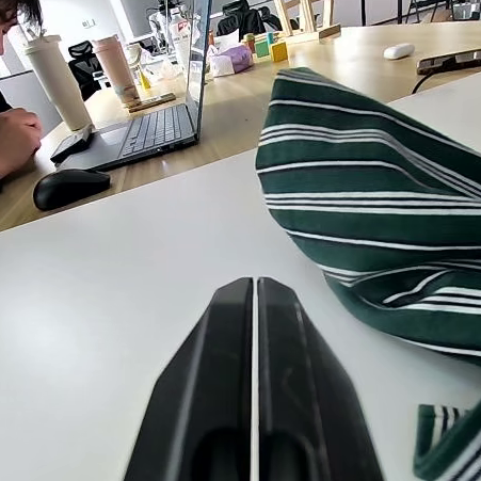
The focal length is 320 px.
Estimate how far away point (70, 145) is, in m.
0.612
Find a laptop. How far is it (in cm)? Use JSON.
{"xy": [141, 143], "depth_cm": 53.6}
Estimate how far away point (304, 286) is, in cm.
19.4
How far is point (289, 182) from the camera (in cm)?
18.0
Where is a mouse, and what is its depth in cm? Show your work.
Position in the image: (62, 188)
Opposite edges: (64, 169), (75, 199)
Apparent size = √((75 - 64)² + (199 - 169)²) = 32 px
Actual size ≈ 4.1 cm
Depth = focal length × actual size / apparent size = 320 × 4.1 / 32 = 41.0 cm
